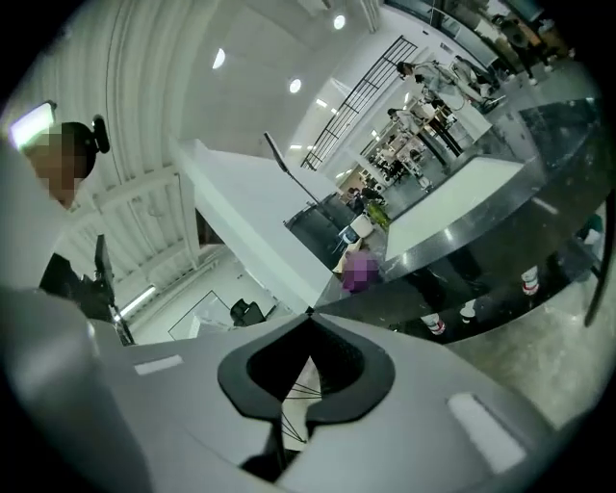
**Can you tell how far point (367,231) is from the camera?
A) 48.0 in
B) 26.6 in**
B)

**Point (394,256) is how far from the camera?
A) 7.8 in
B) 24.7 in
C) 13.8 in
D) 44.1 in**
C)

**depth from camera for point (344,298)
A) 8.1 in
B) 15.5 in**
B)

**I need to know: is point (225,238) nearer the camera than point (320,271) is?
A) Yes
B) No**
B)

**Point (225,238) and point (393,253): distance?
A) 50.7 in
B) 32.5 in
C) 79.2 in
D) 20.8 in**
C)

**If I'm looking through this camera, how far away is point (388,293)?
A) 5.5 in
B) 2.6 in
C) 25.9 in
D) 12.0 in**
D)

